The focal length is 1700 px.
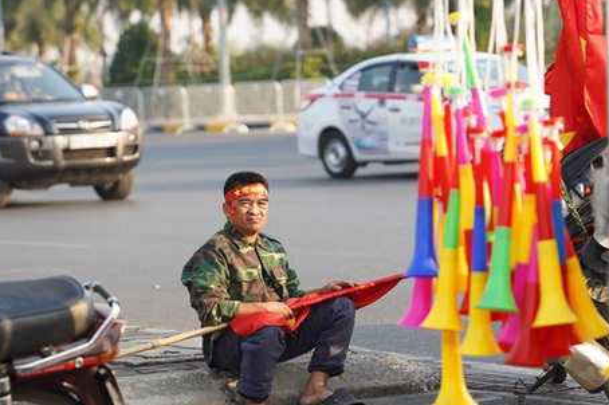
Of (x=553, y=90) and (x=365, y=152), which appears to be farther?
(x=365, y=152)

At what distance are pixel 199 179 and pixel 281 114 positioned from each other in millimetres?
19752

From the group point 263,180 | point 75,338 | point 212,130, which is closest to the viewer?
point 75,338

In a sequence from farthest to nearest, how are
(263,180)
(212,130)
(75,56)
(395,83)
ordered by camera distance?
1. (75,56)
2. (212,130)
3. (395,83)
4. (263,180)

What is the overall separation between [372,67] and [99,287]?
16661 millimetres

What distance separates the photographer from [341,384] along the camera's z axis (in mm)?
8048

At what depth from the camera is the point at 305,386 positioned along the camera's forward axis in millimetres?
7944

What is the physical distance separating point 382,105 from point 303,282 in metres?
9.72

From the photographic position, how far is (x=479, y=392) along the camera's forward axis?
317 inches

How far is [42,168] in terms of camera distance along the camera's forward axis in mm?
18804

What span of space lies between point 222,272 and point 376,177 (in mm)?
15005

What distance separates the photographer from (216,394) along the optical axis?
7.77 meters

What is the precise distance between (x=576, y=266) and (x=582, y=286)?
7cm

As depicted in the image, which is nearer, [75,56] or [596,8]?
[596,8]

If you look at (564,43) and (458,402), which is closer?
(458,402)

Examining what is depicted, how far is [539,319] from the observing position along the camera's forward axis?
5.23 m

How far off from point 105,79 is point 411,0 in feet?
34.7

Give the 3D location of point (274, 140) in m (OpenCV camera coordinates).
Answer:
(-0.61, -1.27, 34.56)

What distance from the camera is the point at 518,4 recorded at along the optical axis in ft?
22.0

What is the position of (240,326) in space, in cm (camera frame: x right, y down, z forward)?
(-28, 55, 752)

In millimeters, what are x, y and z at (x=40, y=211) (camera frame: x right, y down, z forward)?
(-2951, 98, 19080)

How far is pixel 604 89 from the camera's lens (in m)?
7.27

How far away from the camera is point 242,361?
7.58m
